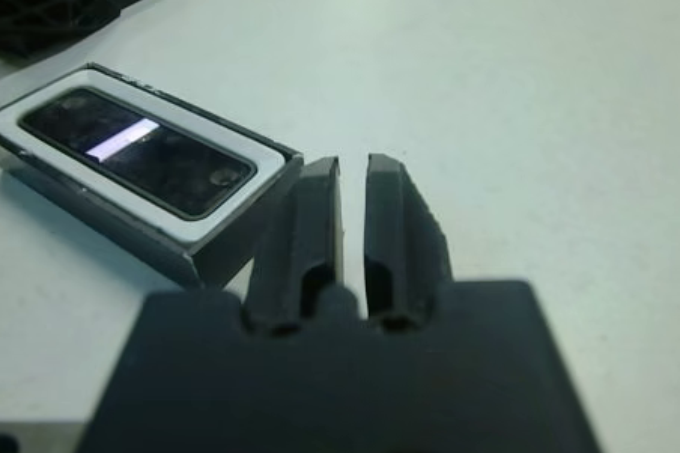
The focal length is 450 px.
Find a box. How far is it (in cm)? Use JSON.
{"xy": [200, 250], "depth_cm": 11.6}
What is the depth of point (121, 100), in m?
0.162
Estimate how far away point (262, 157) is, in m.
0.140
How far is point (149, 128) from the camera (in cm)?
15.1
